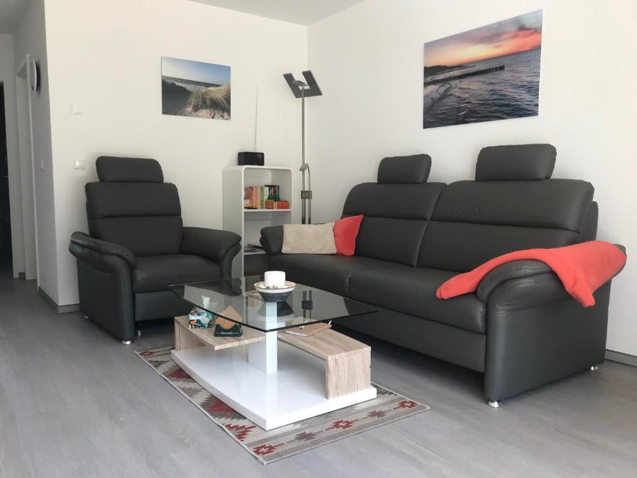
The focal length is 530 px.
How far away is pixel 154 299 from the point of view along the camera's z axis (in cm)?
339

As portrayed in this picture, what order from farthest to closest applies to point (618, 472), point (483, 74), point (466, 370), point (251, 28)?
point (251, 28), point (483, 74), point (466, 370), point (618, 472)

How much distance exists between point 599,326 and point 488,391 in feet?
2.77

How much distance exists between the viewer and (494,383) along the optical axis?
2373 millimetres

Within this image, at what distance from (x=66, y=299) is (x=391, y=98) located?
3048mm

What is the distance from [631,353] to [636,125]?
4.12ft

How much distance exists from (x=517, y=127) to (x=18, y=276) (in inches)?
203

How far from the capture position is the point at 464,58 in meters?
3.75

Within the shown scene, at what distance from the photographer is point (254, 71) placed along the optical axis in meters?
5.01

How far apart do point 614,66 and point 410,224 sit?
152cm

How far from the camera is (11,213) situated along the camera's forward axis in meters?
5.59

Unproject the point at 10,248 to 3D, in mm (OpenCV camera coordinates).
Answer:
(-4216, 123, 7262)

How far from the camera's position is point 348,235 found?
400 cm

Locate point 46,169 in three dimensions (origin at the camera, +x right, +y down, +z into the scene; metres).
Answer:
(-2.16, -0.55, 4.21)

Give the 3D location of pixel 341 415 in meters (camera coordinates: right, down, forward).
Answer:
(0.10, 0.76, 2.30)

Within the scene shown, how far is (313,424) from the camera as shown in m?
2.21

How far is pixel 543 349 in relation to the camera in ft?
8.20

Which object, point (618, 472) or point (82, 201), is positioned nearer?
point (618, 472)

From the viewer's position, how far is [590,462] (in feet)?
6.34

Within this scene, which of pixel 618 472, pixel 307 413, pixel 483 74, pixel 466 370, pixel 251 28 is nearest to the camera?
pixel 618 472

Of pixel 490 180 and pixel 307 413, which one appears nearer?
pixel 307 413

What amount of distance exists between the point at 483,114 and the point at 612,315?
153 cm

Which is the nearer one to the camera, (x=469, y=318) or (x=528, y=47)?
(x=469, y=318)
